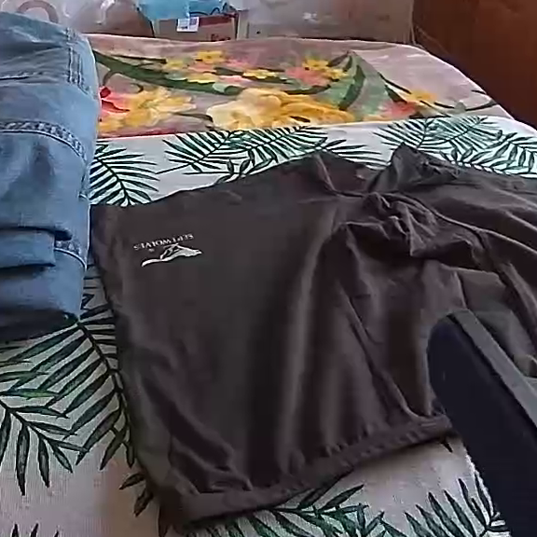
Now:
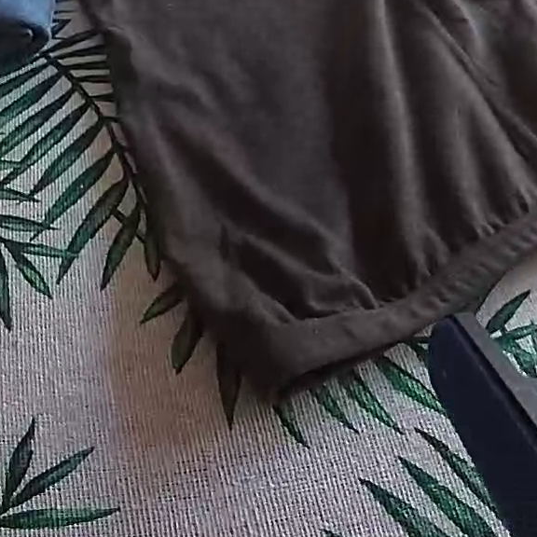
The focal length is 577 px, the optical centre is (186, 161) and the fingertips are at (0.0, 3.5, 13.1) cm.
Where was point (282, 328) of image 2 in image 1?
[189, 497]
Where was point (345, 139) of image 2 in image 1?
[255, 391]
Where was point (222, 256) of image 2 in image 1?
[168, 458]
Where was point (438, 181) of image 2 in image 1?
[310, 418]
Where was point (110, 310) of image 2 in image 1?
[103, 481]
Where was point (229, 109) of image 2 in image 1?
[187, 370]
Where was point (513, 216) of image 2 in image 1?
[355, 441]
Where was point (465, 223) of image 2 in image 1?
[320, 445]
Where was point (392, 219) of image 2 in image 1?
[271, 442]
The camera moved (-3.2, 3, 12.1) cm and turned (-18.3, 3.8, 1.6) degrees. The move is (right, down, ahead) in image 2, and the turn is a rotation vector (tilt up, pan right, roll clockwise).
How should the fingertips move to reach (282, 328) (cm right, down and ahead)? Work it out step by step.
In image 1: (189, 497)
Lens distortion: noticeable, but triangulation still works here
With the camera's turn undone = (189, 497) rotated by (18.3, -3.8, -1.6) degrees = (158, 283)
Parallax in x = 158 − 282 = -124 px
Pixels from centre = 158 − 186 = -28 px
Depth = (focal length × move right − pixels from centre × move ahead) ÷ parallax = (577 × (-3.2) − (-28) × 12.1) ÷ (-124) = (-1846.4 − (-338.8)) ÷ (-124) = -1507.6 ÷ (-124) = 12.2 cm
Right of the camera ≈ 2.1 cm
Down from the camera ≈ 3.7 cm
Offset = (right, down, depth) − fingertips = (2.1, 3.7, 12.2) − (0.0, 3.5, 13.1) = (2.1, 0.2, -0.9) cm
If I closed now, would that point be between the fingertips? maybe
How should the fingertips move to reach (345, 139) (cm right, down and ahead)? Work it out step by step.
In image 1: (255, 391)
Lens distortion: noticeable, but triangulation still works here
With the camera's turn undone = (255, 391) rotated by (18.3, -3.8, -1.6) degrees = (216, 194)
Parallax in x = 216 − 345 = -129 px
Pixels from centre = 216 − 186 = 30 px
Depth = (focal length × move right − pixels from centre × move ahead) ÷ parallax = (577 × (-3.2) − 30 × 12.1) ÷ (-129) = (-1846.4 − 363) ÷ (-129) = -2209.4 ÷ (-129) = 17.1 cm
Right of the camera = (x − centre x) × depth ÷ focal length = (345 − 186) × 17.1 ÷ 577 = 4.7 cm
Down from the camera = (y − centre y) × depth ÷ focal length = (139 − 161) × 17.1 ÷ 577 = -0.7 cm
Offset = (right, down, depth) − fingertips = (4.7, -0.7, 17.1) − (0.0, 3.5, 13.1) = (4.7, -4.2, 4.0) cm
If I closed now, would that point be between the fingertips? no
